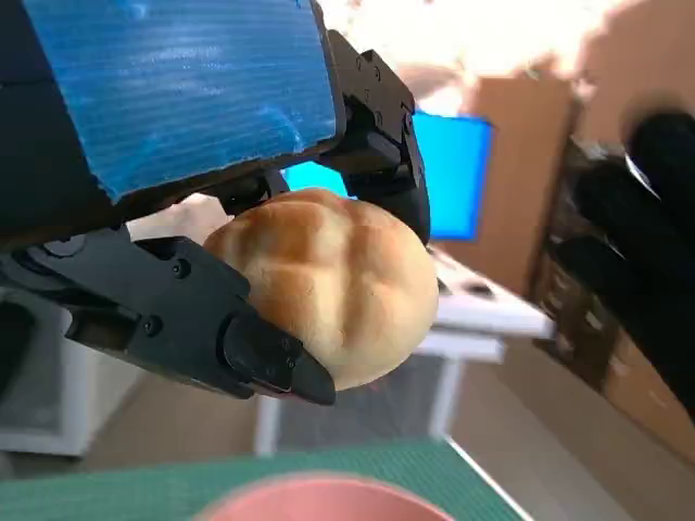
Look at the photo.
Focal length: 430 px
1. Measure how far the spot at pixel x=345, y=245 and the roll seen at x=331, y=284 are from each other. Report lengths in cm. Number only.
1.4
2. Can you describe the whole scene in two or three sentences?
A black gripper with blue tape on it grasps a golden-brown bun in the foreground, above a green surface with a pink rounded object at the bottom edge. Behind it is a blurred room with a white table, a bright blue screen and brown boxes or panels. Another dark, finger-like shape appears at the right edge.
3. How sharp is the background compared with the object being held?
The background is noticeably blurrier than the held object.
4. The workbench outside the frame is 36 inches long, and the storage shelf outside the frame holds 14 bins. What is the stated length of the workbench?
36 inches
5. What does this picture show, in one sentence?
A black robotic gripper holds a round, golden-brown bread bun above a green surface.
